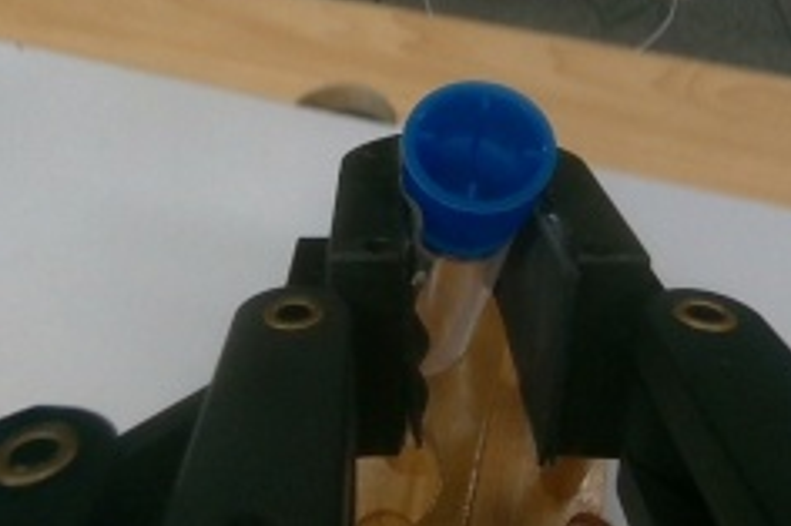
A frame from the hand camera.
Input: Please work out how wide the blue cap seen at (477,142) is.
Output: 0.017m
Input: Guess how far the blue cap seen at (477,142) is from the lens.
Output: 0.093m
